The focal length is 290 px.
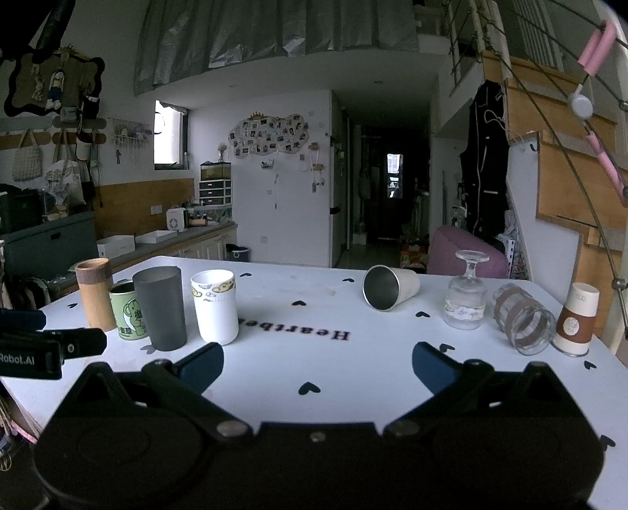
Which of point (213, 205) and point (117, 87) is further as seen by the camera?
point (213, 205)

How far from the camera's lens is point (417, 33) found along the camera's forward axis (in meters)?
1.410

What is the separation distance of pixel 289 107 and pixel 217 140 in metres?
0.892

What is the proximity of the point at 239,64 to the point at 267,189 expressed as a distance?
138.0 centimetres

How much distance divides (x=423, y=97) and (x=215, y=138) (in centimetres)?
228.4

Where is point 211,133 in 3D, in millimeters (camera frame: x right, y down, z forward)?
(-1222, -1570, 2871)

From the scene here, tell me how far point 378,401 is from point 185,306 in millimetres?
398

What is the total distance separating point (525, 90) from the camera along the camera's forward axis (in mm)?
588

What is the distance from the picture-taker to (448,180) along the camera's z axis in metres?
2.369

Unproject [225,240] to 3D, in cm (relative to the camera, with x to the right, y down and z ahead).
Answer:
(-99.3, -33.7, 295.1)

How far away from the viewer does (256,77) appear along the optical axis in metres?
2.090

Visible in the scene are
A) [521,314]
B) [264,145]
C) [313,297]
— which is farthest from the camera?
[264,145]

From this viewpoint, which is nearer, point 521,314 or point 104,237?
point 521,314

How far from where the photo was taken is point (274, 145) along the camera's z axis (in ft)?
9.116

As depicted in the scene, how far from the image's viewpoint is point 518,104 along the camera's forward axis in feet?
2.278

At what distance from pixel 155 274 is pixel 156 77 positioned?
98.98 inches

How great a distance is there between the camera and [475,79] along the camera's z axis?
3.186 ft

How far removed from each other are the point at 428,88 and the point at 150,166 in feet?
8.993

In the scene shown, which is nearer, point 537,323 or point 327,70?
point 537,323

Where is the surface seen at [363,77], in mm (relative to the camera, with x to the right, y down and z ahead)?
(372, -1690, 2097)

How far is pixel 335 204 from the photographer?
3.034 meters

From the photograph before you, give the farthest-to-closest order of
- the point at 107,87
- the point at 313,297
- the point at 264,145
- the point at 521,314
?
the point at 264,145 → the point at 107,87 → the point at 313,297 → the point at 521,314

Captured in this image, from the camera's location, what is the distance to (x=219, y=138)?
2.868m
